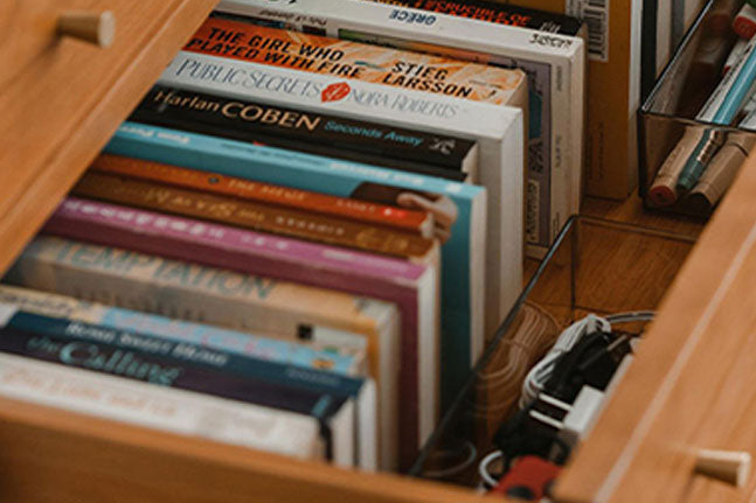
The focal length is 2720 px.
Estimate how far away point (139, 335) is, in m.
1.037
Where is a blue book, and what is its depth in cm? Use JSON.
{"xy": [351, 184], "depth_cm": 109.3}
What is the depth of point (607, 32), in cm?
123.1
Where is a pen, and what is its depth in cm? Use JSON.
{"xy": [743, 81], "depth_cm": 127.6}
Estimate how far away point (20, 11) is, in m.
0.991
